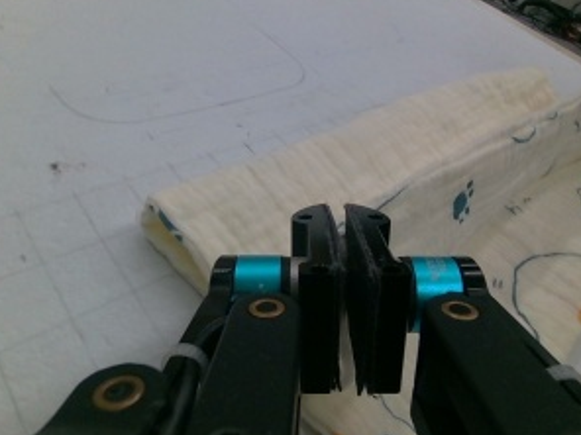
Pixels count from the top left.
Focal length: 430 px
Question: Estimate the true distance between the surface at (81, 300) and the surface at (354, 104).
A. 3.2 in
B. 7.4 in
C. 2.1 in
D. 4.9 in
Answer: B.

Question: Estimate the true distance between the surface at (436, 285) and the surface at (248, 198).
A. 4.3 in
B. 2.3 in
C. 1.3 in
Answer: A.

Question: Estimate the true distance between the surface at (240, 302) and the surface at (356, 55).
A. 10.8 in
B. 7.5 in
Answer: A.

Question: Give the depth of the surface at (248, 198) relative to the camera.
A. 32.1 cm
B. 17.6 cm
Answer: B.

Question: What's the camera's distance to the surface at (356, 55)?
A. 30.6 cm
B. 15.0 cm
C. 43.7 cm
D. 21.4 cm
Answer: A.

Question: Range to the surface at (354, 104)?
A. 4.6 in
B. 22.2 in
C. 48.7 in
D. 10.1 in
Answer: D.

